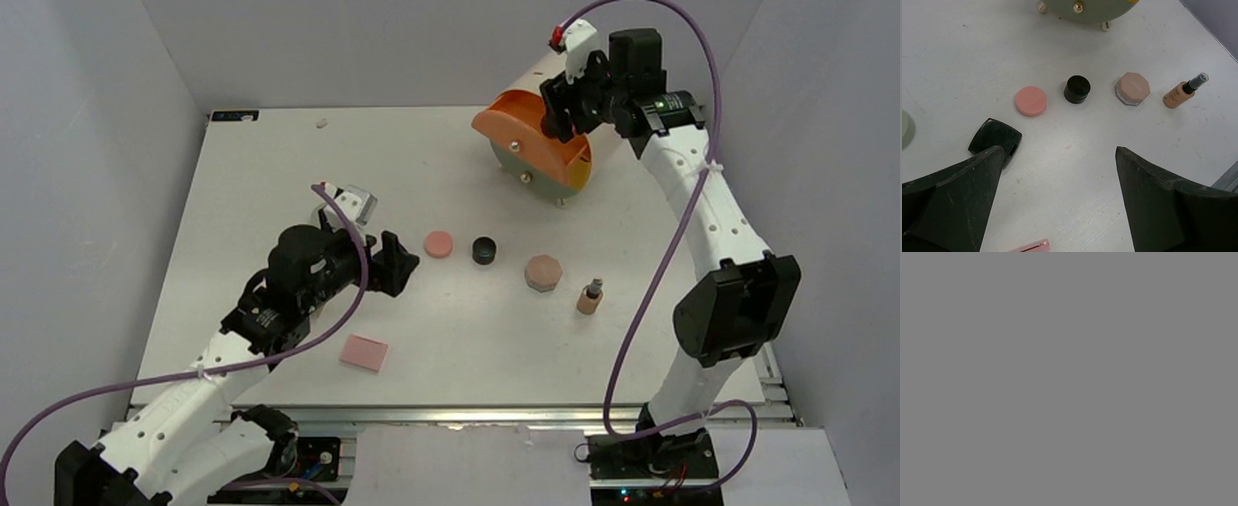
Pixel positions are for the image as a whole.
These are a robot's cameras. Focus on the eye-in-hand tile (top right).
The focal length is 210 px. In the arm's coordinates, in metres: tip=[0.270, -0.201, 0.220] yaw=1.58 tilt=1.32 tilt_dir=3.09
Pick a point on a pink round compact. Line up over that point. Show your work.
Pink round compact: at (1031, 101)
Spot straight below the gripper: (1034, 189)
Gap right in the picture ~ -0.019 m
Gap up in the picture ~ 0.148 m
Picture right, in the arm's axes = (cos(yaw), sin(yaw)) = (cos(1.58), sin(1.58)) = (-0.009, 1.000)
Picture up, in the arm's axes = (-sin(yaw), cos(yaw)) = (-1.000, -0.009)
Move = gap right * picture right + gap up * picture up = -0.019 * (-0.009, 1.000) + 0.148 * (-1.000, -0.009) = (-0.148, -0.020) m
Target = tip + move = (0.270, -0.201) + (-0.148, -0.020) = (0.122, -0.221) m
Length of the move = sqrt((-0.148)**2 + (-0.020)**2) = 0.149 m
Lined up to begin with (within 0.02 m)? 0.149 >= 0.02, so no
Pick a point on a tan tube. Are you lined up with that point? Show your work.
Tan tube: at (1183, 93)
Spot straight below the gripper: (1034, 189)
Gap right in the picture ~ 0.273 m
Gap up in the picture ~ 0.185 m
Picture right, in the arm's axes = (cos(yaw), sin(yaw)) = (cos(1.58), sin(1.58)) = (-0.009, 1.000)
Picture up, in the arm's axes = (-sin(yaw), cos(yaw)) = (-1.000, -0.009)
Move = gap right * picture right + gap up * picture up = 0.273 * (-0.009, 1.000) + 0.185 * (-1.000, -0.009) = (-0.187, 0.271) m
Target = tip + move = (0.270, -0.201) + (-0.187, 0.271) = (0.083, 0.070) m
Length of the move = sqrt((-0.187)**2 + 0.271**2) = 0.329 m
Lined up (within 0.02 m)? 0.329 >= 0.02, so no
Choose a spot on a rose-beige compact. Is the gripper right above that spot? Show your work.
Rose-beige compact: at (1132, 88)
Spot straight below the gripper: (1034, 189)
Gap right in the picture ~ 0.177 m
Gap up in the picture ~ 0.196 m
Picture right, in the arm's axes = (cos(yaw), sin(yaw)) = (cos(1.58), sin(1.58)) = (-0.009, 1.000)
Picture up, in the arm's axes = (-sin(yaw), cos(yaw)) = (-1.000, -0.009)
Move = gap right * picture right + gap up * picture up = 0.177 * (-0.009, 1.000) + 0.196 * (-1.000, -0.009) = (-0.198, 0.175) m
Target = tip + move = (0.270, -0.201) + (-0.198, 0.175) = (0.072, -0.026) m
Length of the move = sqrt((-0.198)**2 + 0.175**2) = 0.264 m
Lined up (within 0.02 m)? 0.264 >= 0.02, so no
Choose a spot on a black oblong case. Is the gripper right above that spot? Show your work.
Black oblong case: at (995, 136)
Spot straight below the gripper: (1034, 189)
Gap right in the picture ~ -0.069 m
Gap up in the picture ~ 0.076 m
Picture right, in the arm's axes = (cos(yaw), sin(yaw)) = (cos(1.58), sin(1.58)) = (-0.009, 1.000)
Picture up, in the arm's axes = (-sin(yaw), cos(yaw)) = (-1.000, -0.009)
Move = gap right * picture right + gap up * picture up = -0.069 * (-0.009, 1.000) + 0.076 * (-1.000, -0.009) = (-0.075, -0.070) m
Target = tip + move = (0.270, -0.201) + (-0.075, -0.070) = (0.195, -0.271) m
Length of the move = sqrt((-0.075)**2 + (-0.070)**2) = 0.103 m
Lined up (within 0.02 m)? 0.103 >= 0.02, so no
